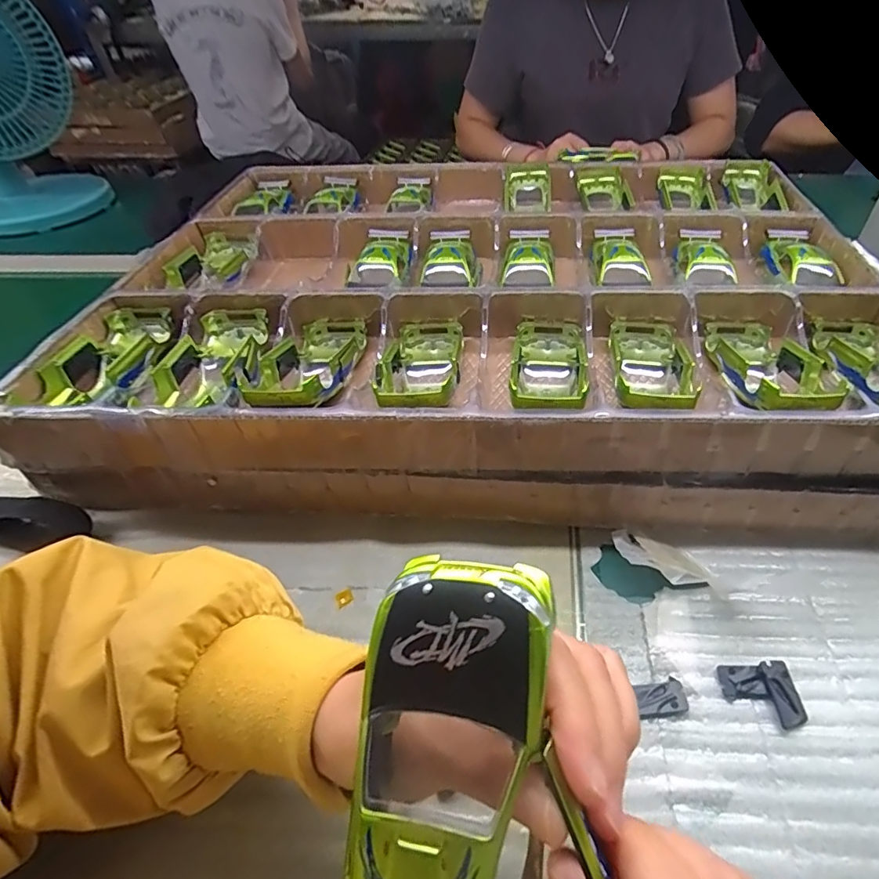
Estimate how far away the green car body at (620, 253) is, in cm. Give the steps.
Edge pixels: (591, 258), (644, 258)
True size: about 5.2 cm
Apparent size = 644 - 591 = 53 px
Focal length: about 500 px
Distance from the camera = focal length * true size / apparent size = 500 * 5.2 / 53 = 49.1 cm
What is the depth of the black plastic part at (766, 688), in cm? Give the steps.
Edge pixels: (717, 667), (805, 722)
True size: about 5.8 cm
Apparent size = sqrt((805 - 717)^2 + (722 - 667)^2) = 104 px
Distance from the camera = focal length * true size / apparent size = 500 * 5.8 / 104 = 27.9 cm
